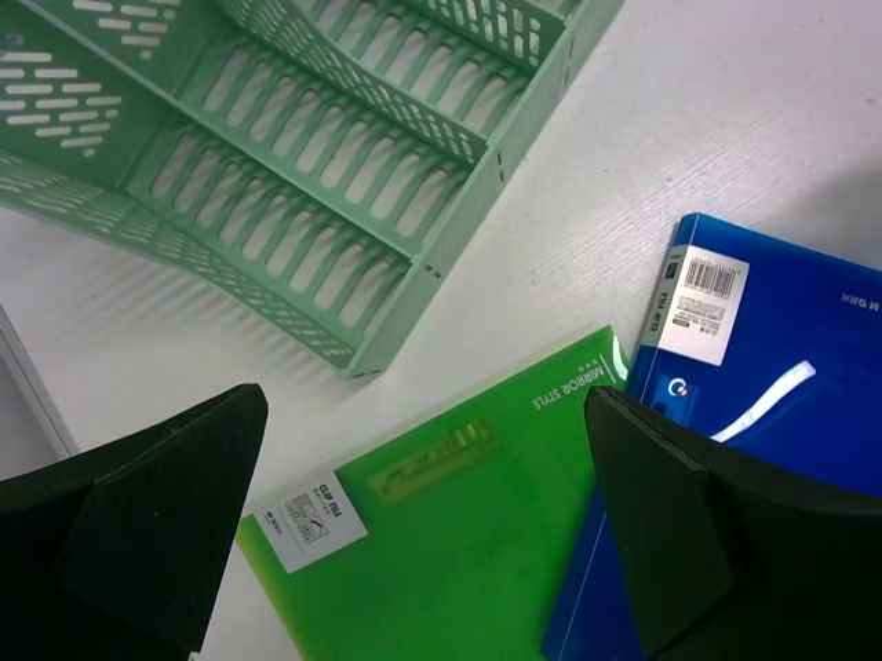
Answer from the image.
| fingertip distance (the green folder) | 250 mm |
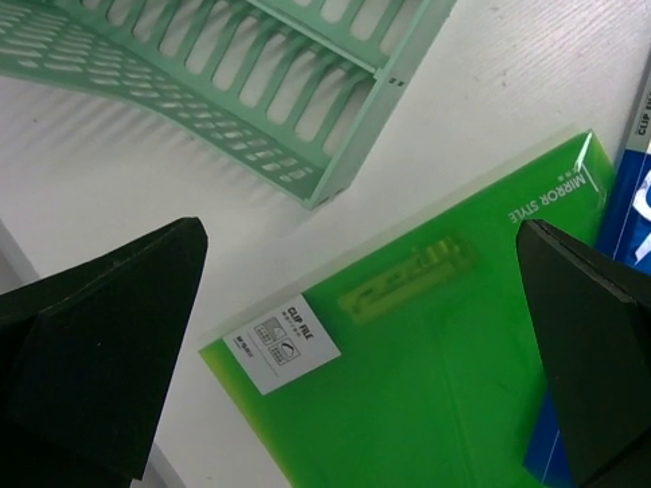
| fingertip distance (the green folder) | 256 mm |
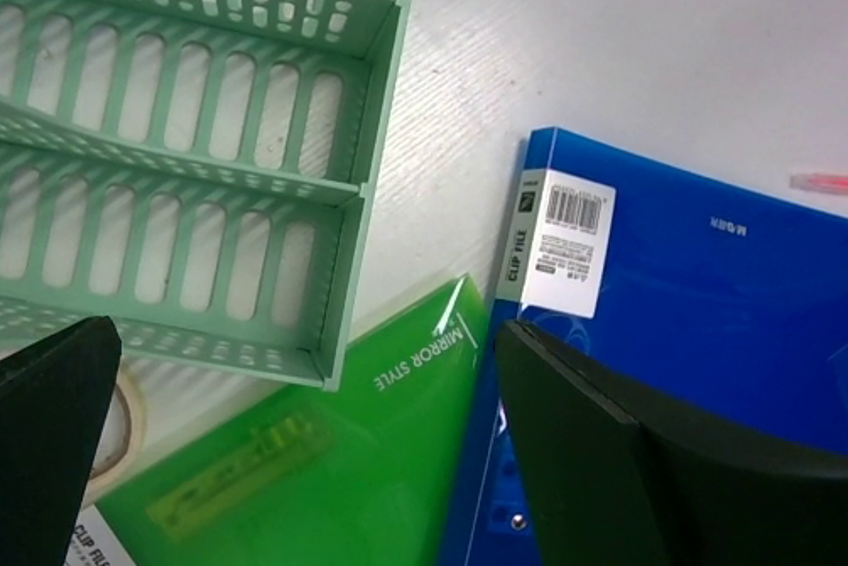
| fingertip distance (the green folder) | 234 mm |
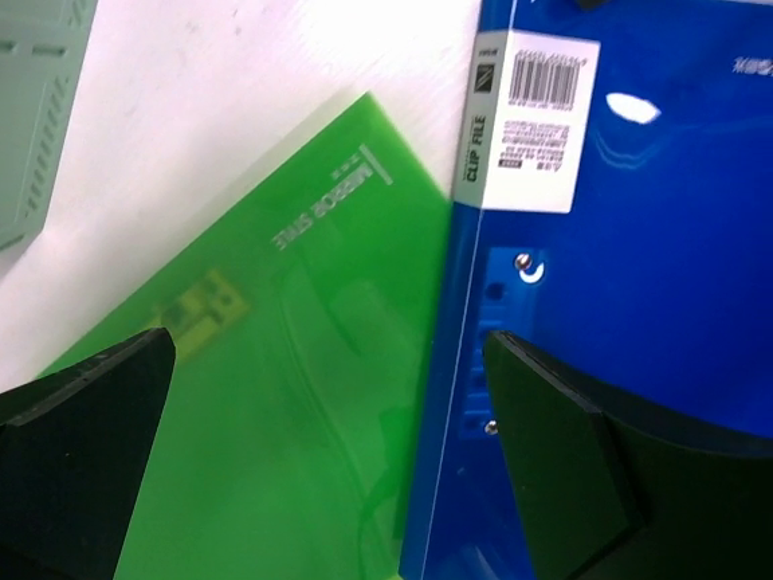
| fingertip distance (the green folder) | 101 mm |
